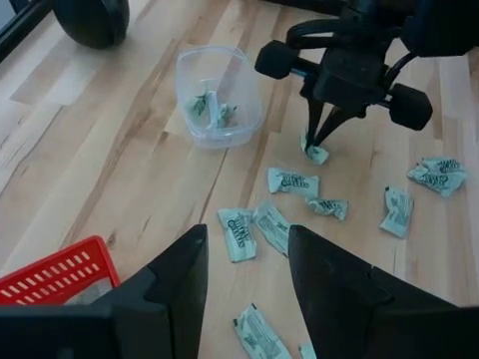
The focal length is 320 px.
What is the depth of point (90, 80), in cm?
45.5
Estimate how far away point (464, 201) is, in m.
0.38
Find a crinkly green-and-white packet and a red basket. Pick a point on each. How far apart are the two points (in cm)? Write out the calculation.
Crinkly green-and-white packet: at (289, 182), depth ≈ 37.6 cm
Red basket: at (54, 278), depth ≈ 29.4 cm
Gap in the image plane ≈ 24.9 cm
Depth gap = 37.6 − 29.4 = 8.2 cm
Straight-line distance = √(gap in the image plane² + depth gap²) = √(24.9² + 8.2²) = 26.2 cm
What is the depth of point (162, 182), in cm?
37.8
